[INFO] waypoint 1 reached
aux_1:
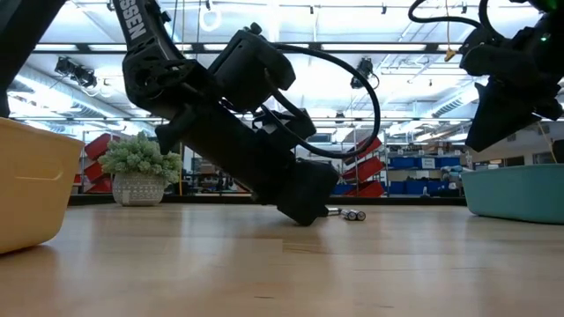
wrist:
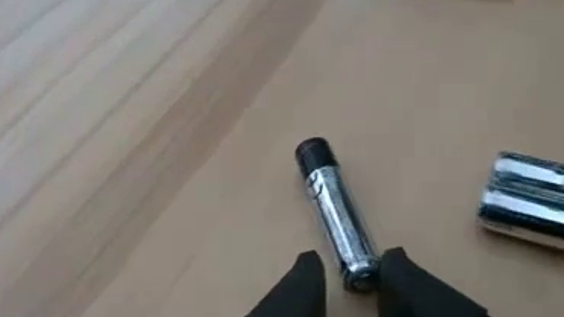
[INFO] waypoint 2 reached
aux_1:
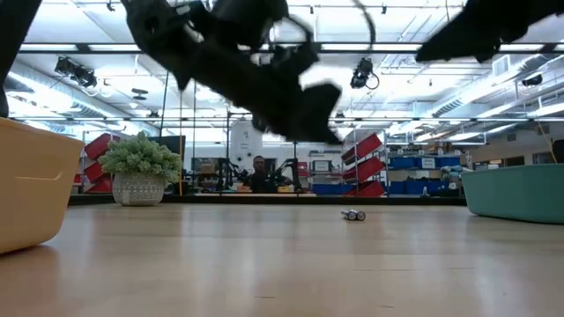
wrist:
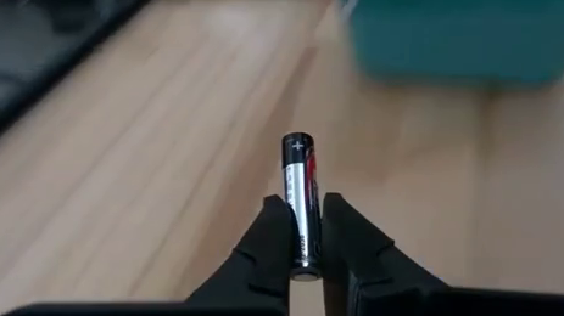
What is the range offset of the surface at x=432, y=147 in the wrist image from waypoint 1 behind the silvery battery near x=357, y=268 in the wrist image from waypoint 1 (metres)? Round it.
by 0.02 m
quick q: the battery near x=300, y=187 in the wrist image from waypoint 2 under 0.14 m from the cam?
yes
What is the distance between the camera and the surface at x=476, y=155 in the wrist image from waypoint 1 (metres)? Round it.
Estimated at 0.12 m.
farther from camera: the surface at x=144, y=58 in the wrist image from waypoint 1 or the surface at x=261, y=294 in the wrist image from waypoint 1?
My answer is the surface at x=144, y=58 in the wrist image from waypoint 1.
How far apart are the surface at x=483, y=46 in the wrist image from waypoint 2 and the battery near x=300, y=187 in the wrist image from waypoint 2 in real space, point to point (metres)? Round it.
Roughly 0.20 m in a straight line.
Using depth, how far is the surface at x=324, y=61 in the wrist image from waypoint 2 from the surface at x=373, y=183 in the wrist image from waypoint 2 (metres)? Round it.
Close to 0.14 m.
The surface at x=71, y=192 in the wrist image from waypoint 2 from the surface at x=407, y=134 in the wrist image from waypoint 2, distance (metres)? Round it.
It comes to 0.24 m.
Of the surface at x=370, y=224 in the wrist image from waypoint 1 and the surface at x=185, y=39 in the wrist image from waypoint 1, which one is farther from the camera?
The surface at x=185, y=39 in the wrist image from waypoint 1, by depth.
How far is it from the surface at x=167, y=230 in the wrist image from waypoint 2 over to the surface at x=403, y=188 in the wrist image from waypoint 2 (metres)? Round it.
The distance is about 0.14 m.
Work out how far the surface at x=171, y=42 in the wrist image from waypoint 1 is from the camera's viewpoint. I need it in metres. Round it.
It's 0.19 m away.
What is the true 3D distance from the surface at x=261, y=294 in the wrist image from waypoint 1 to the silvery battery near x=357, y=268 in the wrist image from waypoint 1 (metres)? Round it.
About 0.02 m.
